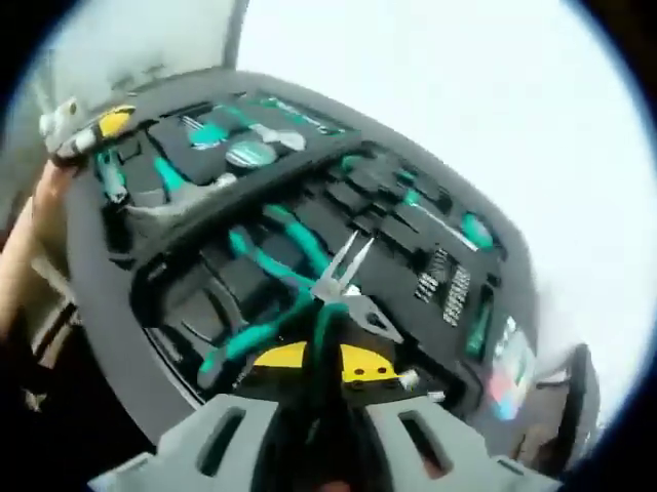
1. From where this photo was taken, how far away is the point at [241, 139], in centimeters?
23.2cm
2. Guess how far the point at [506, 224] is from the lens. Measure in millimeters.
377mm
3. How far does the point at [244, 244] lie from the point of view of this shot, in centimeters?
15.8cm
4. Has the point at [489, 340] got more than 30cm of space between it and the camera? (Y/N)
N
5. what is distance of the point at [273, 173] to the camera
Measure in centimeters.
20.5cm
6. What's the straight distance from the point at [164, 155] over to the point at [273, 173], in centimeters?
14.6cm
